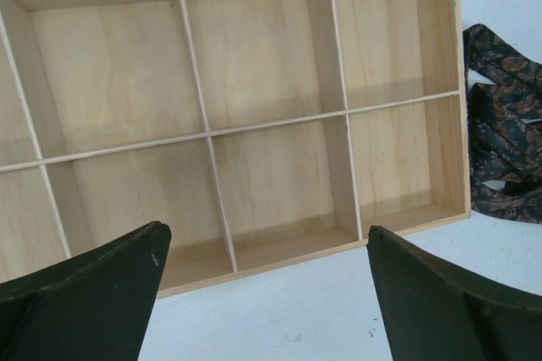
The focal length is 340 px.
Input: The fabric seen at (x=521, y=155), relative to the gripper: left side or right side?
Output: right
Input: Work out how far the fabric seen at (x=521, y=155) is from the camera's viewpoint. [inches] Spell it out.
Output: thirteen inches
